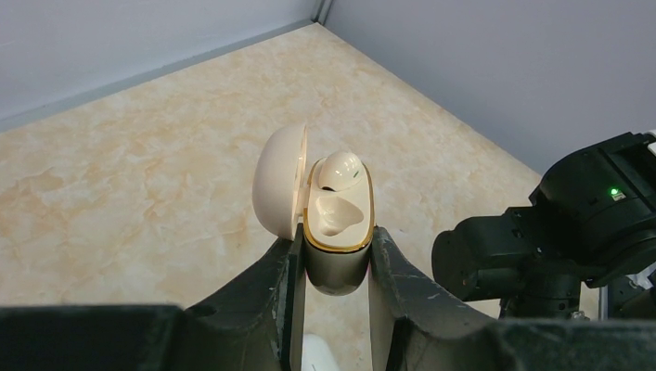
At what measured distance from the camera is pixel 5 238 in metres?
0.357

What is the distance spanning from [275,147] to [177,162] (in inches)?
15.47

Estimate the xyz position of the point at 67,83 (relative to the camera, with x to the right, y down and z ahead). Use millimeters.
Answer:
(-325, -127, 501)

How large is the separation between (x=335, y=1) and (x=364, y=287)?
692 mm

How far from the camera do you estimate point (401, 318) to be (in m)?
0.067

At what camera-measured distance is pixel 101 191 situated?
42.1cm

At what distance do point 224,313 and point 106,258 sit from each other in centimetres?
36.4

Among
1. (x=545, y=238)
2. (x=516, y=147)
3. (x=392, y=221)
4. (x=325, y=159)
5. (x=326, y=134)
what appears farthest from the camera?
(x=516, y=147)

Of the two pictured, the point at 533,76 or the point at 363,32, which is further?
the point at 363,32

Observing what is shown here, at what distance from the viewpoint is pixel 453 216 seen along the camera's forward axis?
0.603 m

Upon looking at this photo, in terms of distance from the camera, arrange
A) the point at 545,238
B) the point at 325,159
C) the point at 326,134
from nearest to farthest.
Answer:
the point at 325,159 < the point at 545,238 < the point at 326,134

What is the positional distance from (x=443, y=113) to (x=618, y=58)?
31.1 cm

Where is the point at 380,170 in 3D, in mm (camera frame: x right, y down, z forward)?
(81, -23, 614)

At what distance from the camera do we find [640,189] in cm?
25.2

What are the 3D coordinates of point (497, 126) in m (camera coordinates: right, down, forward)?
(0.364, -0.126, 0.850)

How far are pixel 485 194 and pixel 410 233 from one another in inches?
8.14

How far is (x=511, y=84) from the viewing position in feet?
2.605

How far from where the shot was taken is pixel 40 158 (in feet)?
1.385

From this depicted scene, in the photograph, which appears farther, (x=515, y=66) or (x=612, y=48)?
(x=515, y=66)

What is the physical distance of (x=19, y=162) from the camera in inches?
16.14

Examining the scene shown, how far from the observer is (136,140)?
0.483m

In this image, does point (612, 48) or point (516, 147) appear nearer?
point (612, 48)

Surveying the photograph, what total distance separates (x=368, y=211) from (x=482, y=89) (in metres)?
0.792
